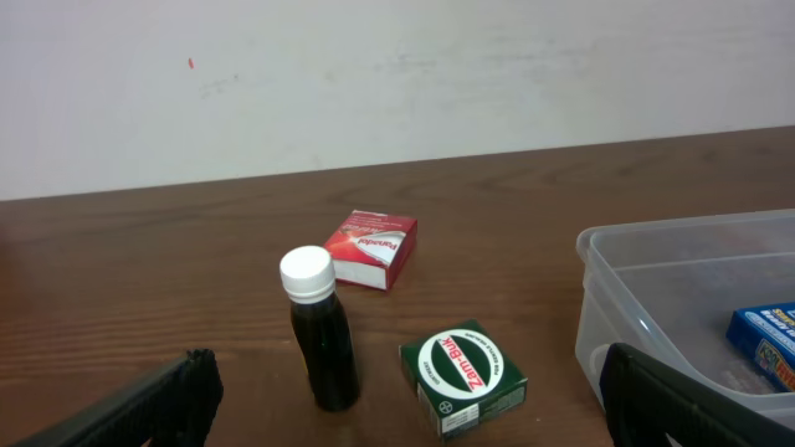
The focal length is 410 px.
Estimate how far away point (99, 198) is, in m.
0.587
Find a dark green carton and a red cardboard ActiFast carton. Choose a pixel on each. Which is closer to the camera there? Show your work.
Dark green carton: pixel (467, 383), depth ≈ 25.0 cm
Red cardboard ActiFast carton: pixel (374, 240), depth ≈ 37.9 cm
Comparison: 25.0 < 37.9
Answer: dark green carton
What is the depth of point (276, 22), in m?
0.504
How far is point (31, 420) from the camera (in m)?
0.277
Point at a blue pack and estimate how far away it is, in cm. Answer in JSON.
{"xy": [760, 333], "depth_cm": 26.1}
